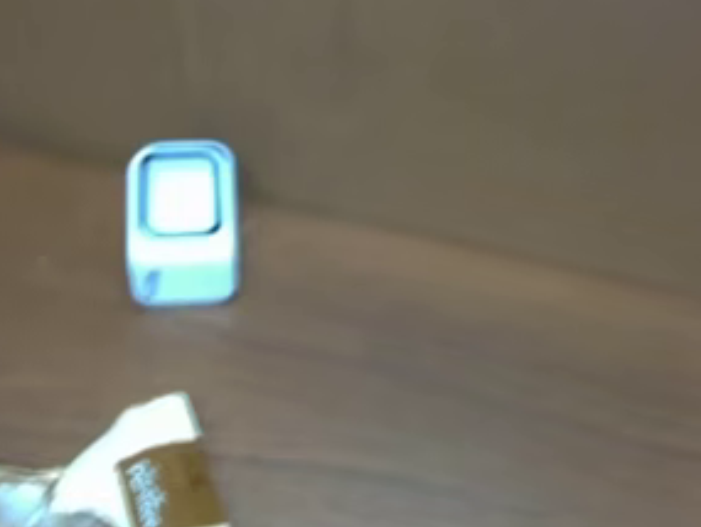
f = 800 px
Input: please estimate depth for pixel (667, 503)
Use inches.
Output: roughly 23.9 inches
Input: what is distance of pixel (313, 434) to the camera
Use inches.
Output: roughly 24.7 inches
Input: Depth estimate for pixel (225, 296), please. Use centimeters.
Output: roughly 70.0 centimeters
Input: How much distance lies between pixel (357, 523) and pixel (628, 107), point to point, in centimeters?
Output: roughly 37.5 centimeters
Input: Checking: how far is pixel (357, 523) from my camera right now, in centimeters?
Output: roughly 58.0 centimeters
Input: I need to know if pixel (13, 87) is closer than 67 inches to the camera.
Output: yes
